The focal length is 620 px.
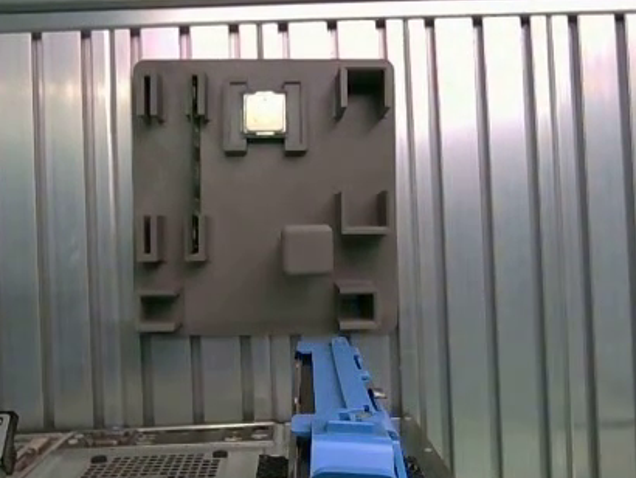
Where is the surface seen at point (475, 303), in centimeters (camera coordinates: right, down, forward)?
(12.7, 5.2, 49.9)

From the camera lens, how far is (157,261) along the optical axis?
46.2cm

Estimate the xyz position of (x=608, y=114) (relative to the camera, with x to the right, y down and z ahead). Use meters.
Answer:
(0.239, -0.103, 0.505)

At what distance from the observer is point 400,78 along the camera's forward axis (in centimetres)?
49.6

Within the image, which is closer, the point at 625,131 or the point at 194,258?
the point at 194,258

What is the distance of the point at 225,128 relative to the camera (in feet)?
1.543

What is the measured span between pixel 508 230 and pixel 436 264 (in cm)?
6.5

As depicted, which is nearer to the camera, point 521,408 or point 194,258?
point 194,258

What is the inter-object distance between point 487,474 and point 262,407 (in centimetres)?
18.9

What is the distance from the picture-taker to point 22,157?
1.570 ft

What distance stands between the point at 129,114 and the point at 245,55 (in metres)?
0.104

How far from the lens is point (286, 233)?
0.347 meters

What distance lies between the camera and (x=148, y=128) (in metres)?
0.478

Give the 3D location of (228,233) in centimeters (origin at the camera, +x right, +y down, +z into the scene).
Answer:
(-7.0, -0.4, 48.1)

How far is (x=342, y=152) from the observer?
48.5 centimetres

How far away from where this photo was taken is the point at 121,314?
48.2 cm

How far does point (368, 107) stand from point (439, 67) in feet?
0.227

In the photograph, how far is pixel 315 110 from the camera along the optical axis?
1.583 ft

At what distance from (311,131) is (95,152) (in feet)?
0.565

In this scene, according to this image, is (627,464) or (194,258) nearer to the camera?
(194,258)

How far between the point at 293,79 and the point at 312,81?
15 mm
